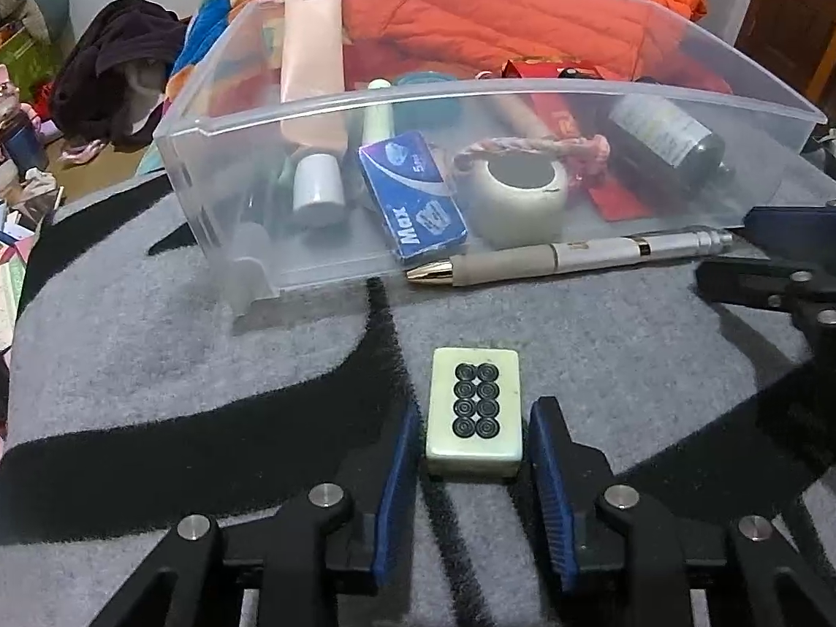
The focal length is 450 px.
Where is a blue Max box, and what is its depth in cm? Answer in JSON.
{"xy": [414, 207], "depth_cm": 14.0}
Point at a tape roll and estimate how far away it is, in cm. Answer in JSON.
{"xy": [520, 196], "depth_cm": 14.8}
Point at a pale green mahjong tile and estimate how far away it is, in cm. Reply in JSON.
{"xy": [474, 419], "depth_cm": 11.4}
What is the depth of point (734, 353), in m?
0.15
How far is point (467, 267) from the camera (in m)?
0.16
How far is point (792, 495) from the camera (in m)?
0.11
